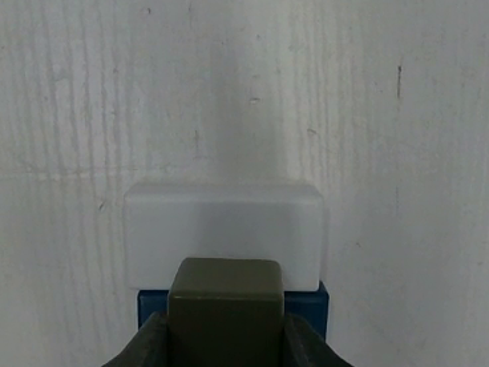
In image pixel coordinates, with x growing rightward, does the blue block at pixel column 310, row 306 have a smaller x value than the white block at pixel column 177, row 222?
No.
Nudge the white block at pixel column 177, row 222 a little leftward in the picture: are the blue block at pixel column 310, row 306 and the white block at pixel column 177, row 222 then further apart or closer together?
Further apart.
